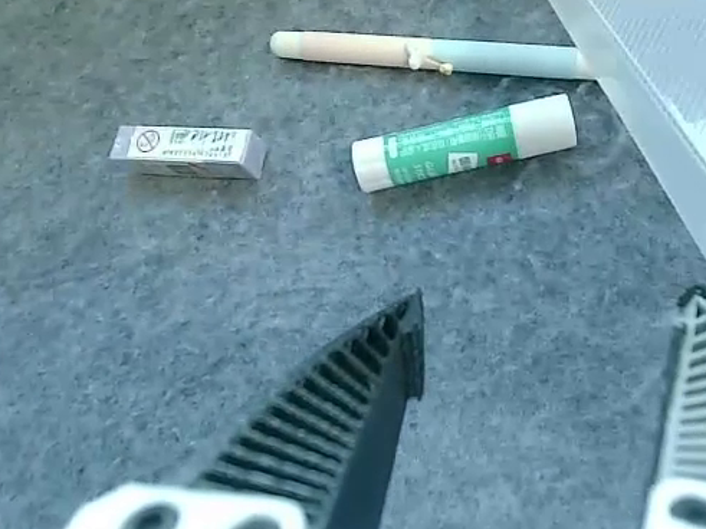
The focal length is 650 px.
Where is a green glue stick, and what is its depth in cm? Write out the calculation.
Location: (529, 128)
Opposite edges: (356, 169), (573, 119)
Size in pixels = √((573 − 356)² + (169 − 119)²) = 223 px
Real size ≈ 7.7 cm
Depth = focal length × real size / size in pixels = 650 × 7.7 / 223 = 22.4 cm
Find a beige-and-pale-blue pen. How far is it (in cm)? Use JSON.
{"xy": [449, 56], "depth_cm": 24.8}
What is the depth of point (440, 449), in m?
0.209
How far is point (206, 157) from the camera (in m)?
0.243
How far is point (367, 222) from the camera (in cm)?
23.8
